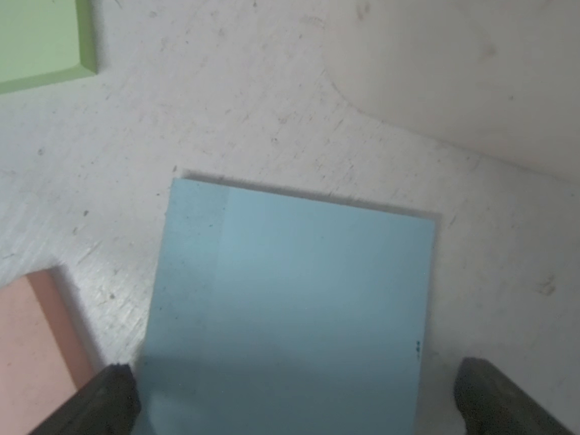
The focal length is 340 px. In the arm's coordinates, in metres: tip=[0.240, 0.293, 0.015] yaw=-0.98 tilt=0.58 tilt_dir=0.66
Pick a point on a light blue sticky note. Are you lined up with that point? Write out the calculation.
Light blue sticky note: at (280, 362)
Spot straight below the gripper: (279, 370)
Offset right in the image ≈ 0.000 m
Offset up in the image ≈ 0.002 m
Image right, in the arm's axes = (cos(yaw), sin(yaw)) = (cos(-0.98), sin(-0.98)) = (0.557, -0.830)
Image up, in the arm's axes = (-sin(yaw), cos(yaw)) = (0.830, 0.557)
Move = offset right · image right + offset up · image up = 0.000 · (0.557, -0.830) + 0.002 · (0.830, 0.557) = (0.002, 0.001) m
Goal = tip + move = (0.240, 0.293) + (0.002, 0.001) = (0.242, 0.294) m
Distance to move = √(0.002² + 0.001²) = 0.002 m
Lined up (within 0.02 m)? 0.002 < 0.02, so yes
